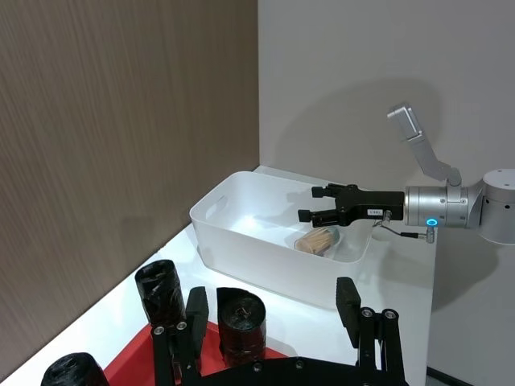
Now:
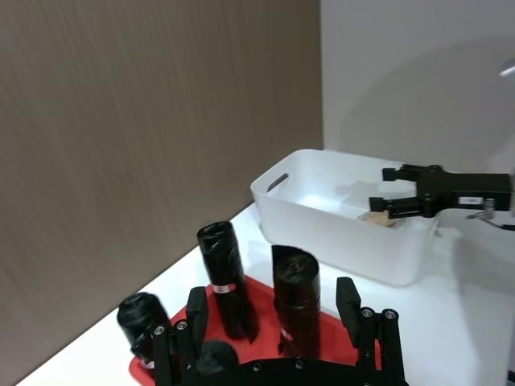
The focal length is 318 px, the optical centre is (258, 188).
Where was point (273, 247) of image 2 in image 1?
[218, 289]
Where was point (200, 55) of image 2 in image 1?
[135, 75]
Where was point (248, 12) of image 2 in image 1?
[186, 31]
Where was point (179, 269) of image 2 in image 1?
[110, 303]
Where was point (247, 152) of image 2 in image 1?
[183, 173]
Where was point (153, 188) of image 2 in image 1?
[80, 218]
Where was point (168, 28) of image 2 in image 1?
[99, 46]
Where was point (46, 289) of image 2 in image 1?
out of view
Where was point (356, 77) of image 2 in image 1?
[290, 99]
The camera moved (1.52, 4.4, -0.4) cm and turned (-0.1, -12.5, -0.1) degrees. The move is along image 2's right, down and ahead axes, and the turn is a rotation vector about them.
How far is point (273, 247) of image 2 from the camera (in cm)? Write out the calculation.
In image 1: (218, 289)
Lens distortion: small
Corrected for the turn = (218, 289) rotated by (0.1, 12.5, 0.1) degrees = (287, 288)
Shift in y = 288 - 247 = 41 px
Pixels from centre = 288 - 188 = 100 px
Depth = (focal length * move down - pixels from centre * move ahead) / shift = (318 * 4.4 - 100 * (-0.4)) / 41 = (1399.2 - (-40)) / 41 = 1439.2 / 41 = 35.1 cm
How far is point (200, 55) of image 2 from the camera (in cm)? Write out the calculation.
In image 1: (135, 75)
Lens distortion: small
Corrected for the turn = (135, 75) rotated by (0.1, 12.5, 0.1) degrees = (210, 81)
Shift in y = 81 - 55 = 26 px
Pixels from centre = 81 - 188 = -107 px
Depth = (focal length * move down - pixels from centre * move ahead) / shift = (318 * 4.4 - (-107) * (-0.4)) / 26 = (1399.2 - 42.8) / 26 = 1356.4 / 26 = 52.2 cm
